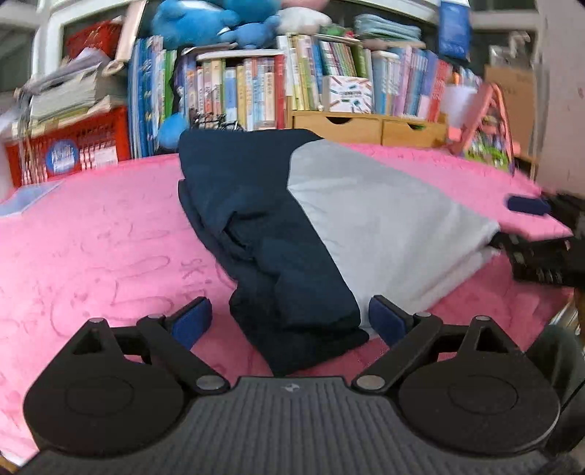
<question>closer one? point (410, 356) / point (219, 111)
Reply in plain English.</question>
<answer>Point (410, 356) is nearer.</answer>
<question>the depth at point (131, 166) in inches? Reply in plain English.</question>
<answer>The camera is 18.6 inches from point (131, 166).</answer>
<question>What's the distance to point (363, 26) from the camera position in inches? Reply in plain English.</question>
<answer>It's roughly 22.9 inches from the lens.</answer>
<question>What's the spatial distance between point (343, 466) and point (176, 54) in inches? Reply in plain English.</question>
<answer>Best guess: 25.4 inches.</answer>
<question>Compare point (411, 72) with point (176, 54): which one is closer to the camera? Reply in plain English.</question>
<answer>Closer: point (176, 54)</answer>
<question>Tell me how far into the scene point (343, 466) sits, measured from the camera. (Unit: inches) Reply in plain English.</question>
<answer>The camera is 1.4 inches from point (343, 466).</answer>
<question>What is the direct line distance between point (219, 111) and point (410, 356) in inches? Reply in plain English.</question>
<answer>It's about 24.0 inches.</answer>
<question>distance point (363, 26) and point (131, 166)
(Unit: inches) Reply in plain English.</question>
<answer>Roughly 27.5 inches.</answer>
